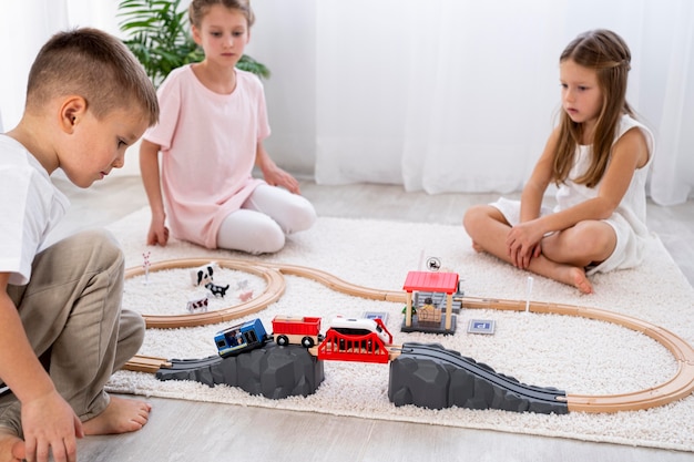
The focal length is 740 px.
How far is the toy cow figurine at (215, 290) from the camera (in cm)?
164.0
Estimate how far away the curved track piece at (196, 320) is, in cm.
159.2
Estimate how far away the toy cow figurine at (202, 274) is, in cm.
169.1
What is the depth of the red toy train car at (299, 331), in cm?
117.6
